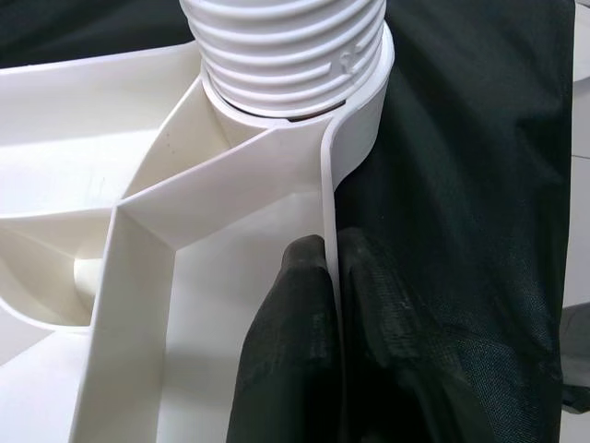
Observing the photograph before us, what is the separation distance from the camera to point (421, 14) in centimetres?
16.7

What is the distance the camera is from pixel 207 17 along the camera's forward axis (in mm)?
85

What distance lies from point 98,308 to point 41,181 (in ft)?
0.39

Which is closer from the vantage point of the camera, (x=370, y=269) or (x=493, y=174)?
(x=370, y=269)

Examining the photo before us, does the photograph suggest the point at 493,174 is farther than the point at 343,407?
Yes

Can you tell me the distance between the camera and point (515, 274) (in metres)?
0.12

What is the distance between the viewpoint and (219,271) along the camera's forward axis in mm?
140

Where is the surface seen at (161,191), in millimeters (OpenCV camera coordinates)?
(-42, -9, 116)

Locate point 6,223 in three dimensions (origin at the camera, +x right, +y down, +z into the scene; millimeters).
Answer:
(-108, 1, 139)

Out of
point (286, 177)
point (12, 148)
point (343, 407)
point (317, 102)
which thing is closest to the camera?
point (343, 407)

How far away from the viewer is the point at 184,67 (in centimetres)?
13.8

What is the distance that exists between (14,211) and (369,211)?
16.5 centimetres

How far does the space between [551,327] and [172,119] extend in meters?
0.14

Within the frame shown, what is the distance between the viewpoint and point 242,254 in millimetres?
141

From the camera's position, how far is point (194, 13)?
0.286ft

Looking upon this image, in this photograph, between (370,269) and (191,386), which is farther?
(191,386)

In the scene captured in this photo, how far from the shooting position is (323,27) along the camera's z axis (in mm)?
82

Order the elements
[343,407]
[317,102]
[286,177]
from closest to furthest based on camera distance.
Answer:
[343,407] < [317,102] < [286,177]

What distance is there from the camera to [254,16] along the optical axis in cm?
8.1

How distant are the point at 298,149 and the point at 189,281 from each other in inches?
2.58

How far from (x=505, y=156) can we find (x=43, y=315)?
17.3 cm

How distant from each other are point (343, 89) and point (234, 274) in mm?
76

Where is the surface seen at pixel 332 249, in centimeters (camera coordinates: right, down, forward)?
(0.7, 0.6, 8.1)
